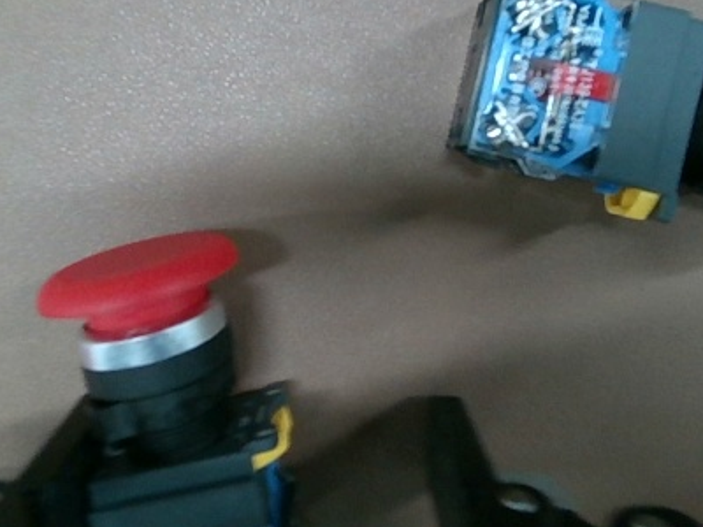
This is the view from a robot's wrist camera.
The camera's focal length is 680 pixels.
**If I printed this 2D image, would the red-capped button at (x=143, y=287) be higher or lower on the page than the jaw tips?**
higher

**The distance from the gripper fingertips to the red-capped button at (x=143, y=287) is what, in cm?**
5.9

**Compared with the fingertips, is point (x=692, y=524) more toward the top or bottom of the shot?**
bottom

